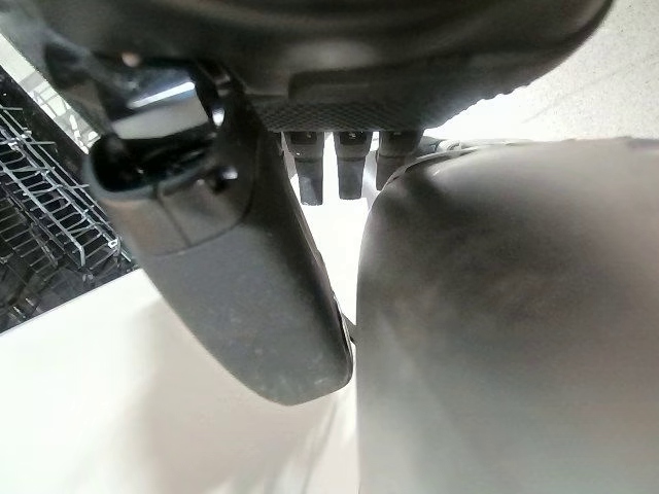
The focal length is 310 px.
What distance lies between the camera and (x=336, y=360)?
8.1 cm

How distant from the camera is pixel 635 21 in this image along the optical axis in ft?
1.851

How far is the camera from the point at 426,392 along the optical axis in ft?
0.205

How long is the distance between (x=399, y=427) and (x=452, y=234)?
49 mm

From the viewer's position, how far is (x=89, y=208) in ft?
1.942

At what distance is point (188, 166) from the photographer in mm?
49

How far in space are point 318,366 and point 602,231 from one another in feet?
0.223

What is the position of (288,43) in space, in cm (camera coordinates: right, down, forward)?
(-0.6, -3.1, 4.5)

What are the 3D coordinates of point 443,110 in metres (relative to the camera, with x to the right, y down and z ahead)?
(0.024, -0.030, 0.065)

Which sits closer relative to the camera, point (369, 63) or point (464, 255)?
point (369, 63)

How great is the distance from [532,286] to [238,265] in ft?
0.188

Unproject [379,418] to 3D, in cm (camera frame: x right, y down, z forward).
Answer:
(1.2, 3.9, 7.6)

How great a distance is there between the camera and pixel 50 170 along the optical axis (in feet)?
1.963

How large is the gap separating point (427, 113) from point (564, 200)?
3.9 cm

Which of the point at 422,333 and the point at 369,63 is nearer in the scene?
the point at 369,63

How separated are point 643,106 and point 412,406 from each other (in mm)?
840

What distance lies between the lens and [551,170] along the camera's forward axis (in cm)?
8.3

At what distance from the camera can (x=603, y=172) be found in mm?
75

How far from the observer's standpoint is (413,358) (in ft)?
0.218

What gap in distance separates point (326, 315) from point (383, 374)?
0.063 feet

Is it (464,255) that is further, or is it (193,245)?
(464,255)
